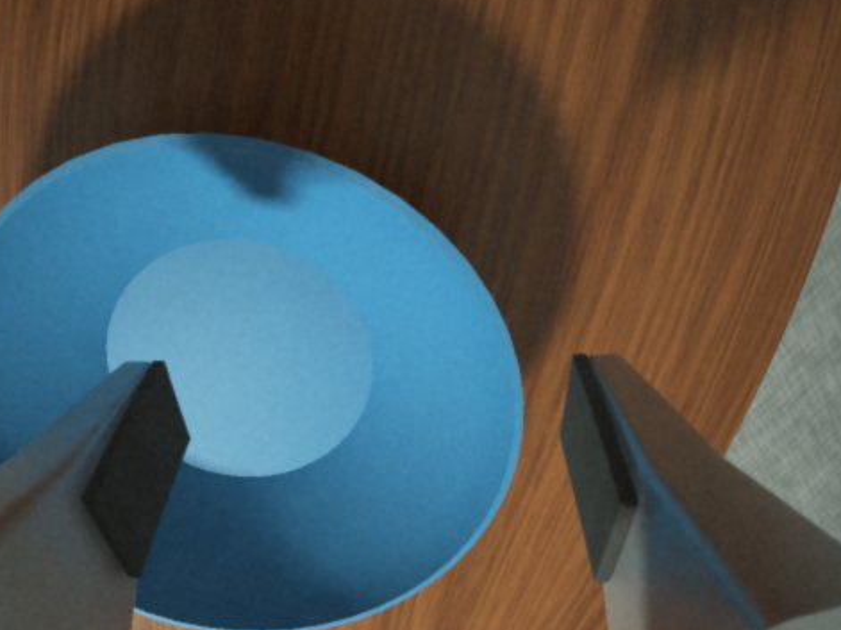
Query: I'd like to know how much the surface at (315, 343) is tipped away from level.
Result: 0 deg
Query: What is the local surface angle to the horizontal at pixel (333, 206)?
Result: 52 deg
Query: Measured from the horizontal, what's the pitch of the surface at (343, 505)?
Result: 47 deg
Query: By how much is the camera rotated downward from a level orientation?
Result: 64 deg
